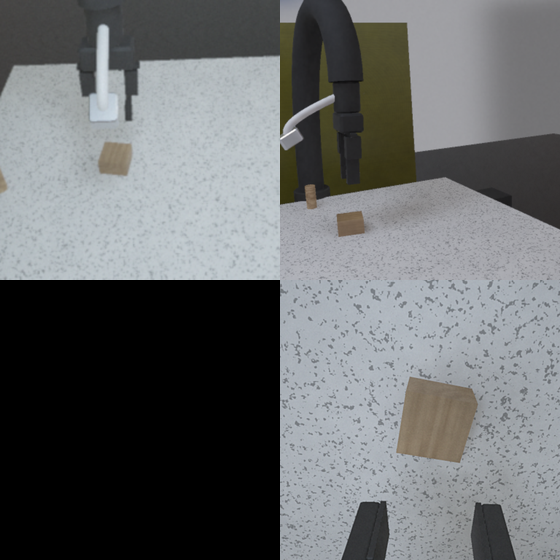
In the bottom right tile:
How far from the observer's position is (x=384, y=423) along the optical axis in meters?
0.207

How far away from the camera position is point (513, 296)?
158 millimetres

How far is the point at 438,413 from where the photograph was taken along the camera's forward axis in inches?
6.59

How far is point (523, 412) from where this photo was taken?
0.642 feet

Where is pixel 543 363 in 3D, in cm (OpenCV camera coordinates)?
(9.0, -4.1, 17.7)

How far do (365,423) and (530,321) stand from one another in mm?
144

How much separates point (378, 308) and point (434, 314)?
0.036 metres

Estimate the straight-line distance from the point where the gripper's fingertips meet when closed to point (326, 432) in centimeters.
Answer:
13.3

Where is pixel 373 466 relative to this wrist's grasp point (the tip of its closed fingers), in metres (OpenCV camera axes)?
(-0.046, -0.004, 0.113)

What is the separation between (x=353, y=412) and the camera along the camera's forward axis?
0.203m

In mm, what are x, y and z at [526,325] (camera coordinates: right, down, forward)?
(72, -64, 166)

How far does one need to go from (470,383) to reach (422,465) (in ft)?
0.282

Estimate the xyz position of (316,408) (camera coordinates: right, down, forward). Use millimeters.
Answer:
(-81, -9, 203)

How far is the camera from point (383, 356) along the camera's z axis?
181 mm

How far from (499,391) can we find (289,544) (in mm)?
272

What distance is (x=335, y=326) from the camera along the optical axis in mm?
173

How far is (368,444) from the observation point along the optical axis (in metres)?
0.216

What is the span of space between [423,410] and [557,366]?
104mm

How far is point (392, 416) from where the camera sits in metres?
0.203

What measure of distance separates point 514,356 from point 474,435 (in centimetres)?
7.1
